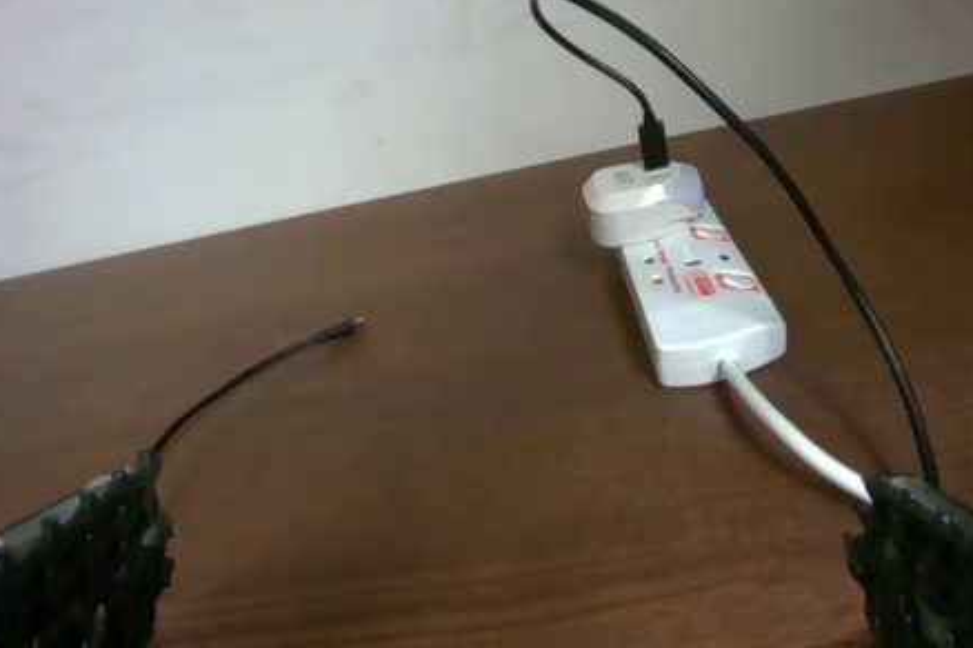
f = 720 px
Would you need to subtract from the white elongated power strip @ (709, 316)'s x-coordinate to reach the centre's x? Yes.
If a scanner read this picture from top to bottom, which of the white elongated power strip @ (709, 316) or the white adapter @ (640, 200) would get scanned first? The white adapter.
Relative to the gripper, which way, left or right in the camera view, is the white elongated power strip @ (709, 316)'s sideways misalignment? Right.
